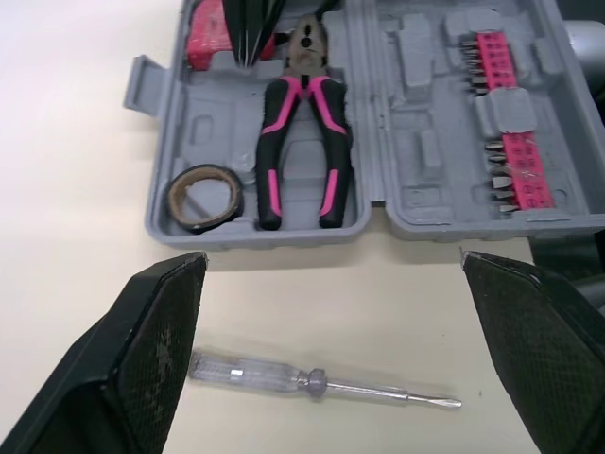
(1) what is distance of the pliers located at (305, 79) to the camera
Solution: The pliers located at (305, 79) are at a depth of 23.3 centimetres.
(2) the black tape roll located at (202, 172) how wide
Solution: Side to side, the width of the black tape roll located at (202, 172) is about 4.2 centimetres.
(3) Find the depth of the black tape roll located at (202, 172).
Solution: The scene depth at the black tape roll located at (202, 172) is 21.6 centimetres.
